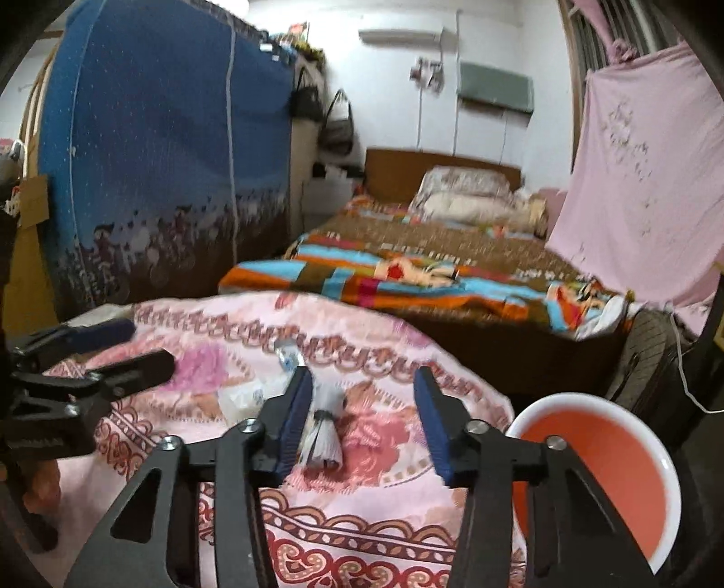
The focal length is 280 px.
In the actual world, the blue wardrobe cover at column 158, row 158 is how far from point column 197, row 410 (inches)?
37.6
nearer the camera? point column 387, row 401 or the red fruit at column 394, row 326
can't see any red fruit
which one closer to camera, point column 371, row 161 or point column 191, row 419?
point column 191, row 419
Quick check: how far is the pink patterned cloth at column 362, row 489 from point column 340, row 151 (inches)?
103.2
